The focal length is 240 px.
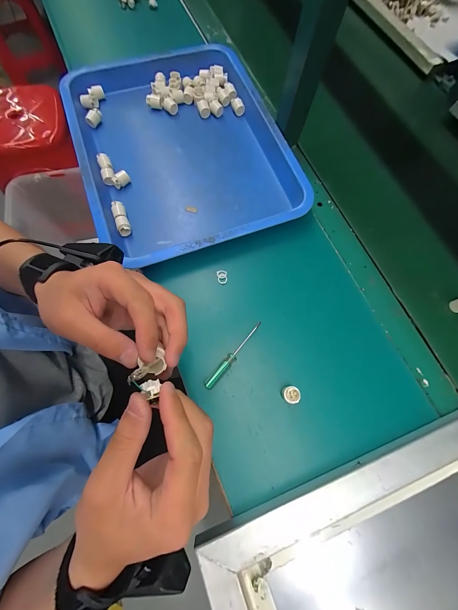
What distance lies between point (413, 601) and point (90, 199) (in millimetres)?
663

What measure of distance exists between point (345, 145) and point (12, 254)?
0.563 meters

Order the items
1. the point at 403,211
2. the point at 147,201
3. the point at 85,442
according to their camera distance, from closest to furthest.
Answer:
1. the point at 85,442
2. the point at 147,201
3. the point at 403,211

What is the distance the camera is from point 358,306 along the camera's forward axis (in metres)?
0.387

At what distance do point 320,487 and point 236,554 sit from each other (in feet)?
0.385

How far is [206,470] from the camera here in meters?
0.161

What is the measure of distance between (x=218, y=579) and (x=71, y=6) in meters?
1.318

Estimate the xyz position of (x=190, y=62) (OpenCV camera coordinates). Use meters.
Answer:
(-0.080, -0.504, 0.507)

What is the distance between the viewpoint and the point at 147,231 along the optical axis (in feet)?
1.321

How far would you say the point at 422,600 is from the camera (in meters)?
0.279

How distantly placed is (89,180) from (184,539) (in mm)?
456

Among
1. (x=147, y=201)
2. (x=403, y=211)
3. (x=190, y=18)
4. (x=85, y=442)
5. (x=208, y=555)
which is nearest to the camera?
(x=208, y=555)

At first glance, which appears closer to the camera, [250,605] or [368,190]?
[250,605]

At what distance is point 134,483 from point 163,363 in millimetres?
77

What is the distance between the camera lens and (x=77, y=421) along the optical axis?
34.8 centimetres

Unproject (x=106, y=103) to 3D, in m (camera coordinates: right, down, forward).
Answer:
(-0.247, -0.407, 0.493)

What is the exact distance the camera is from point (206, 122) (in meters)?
0.484

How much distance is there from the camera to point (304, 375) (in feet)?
1.176

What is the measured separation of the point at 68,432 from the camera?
1.084 feet

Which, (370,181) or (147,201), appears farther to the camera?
(370,181)

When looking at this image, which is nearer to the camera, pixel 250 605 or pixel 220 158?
pixel 250 605

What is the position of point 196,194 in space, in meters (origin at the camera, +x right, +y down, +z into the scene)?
(-0.057, -0.191, 0.422)

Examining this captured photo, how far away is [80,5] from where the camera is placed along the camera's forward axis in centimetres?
70.2
